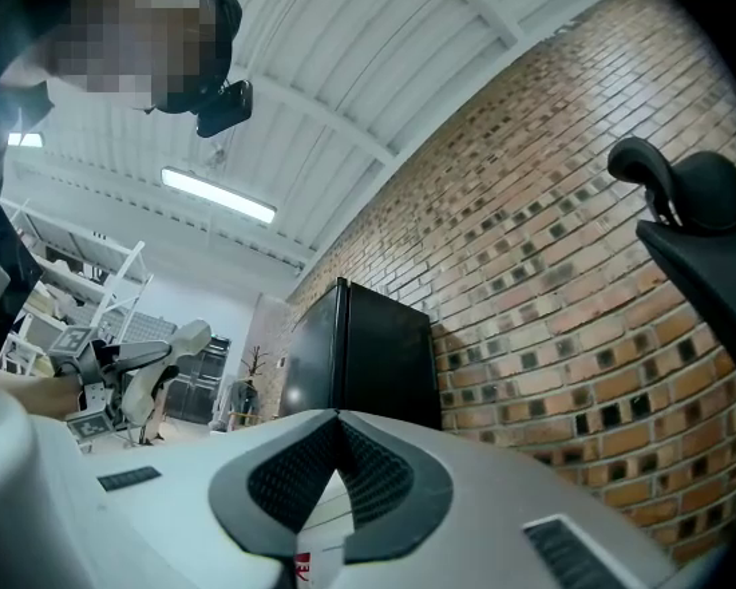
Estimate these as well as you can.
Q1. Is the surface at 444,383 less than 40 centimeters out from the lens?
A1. nope

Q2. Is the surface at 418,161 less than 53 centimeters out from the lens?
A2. nope

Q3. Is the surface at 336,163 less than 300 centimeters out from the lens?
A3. yep

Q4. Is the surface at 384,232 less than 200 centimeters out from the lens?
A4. yep

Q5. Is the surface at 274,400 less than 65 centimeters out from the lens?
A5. nope

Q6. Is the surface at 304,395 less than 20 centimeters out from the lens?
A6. nope

